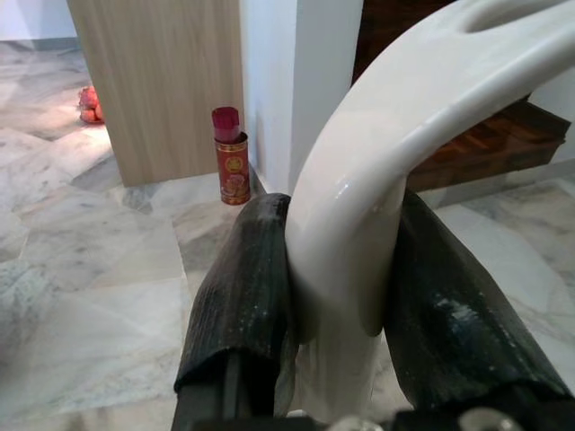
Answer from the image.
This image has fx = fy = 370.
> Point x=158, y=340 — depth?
Around 81.9 cm.
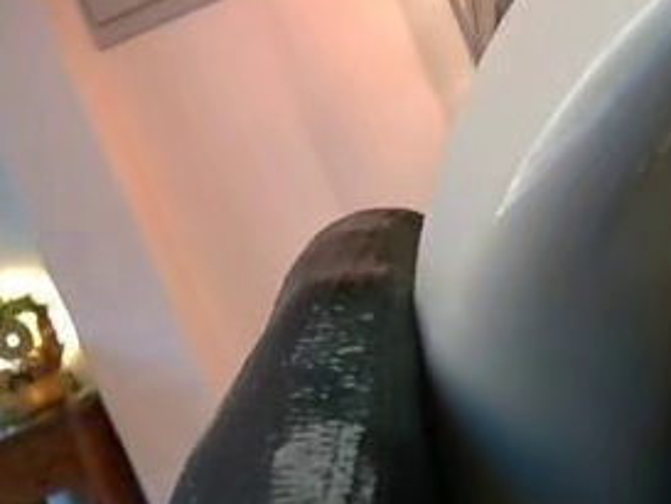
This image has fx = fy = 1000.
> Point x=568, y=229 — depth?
Around 6.1 cm.
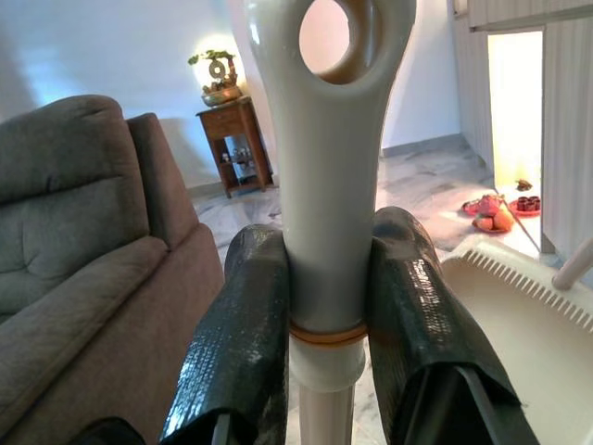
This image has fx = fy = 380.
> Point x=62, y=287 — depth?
Around 79.7 cm.
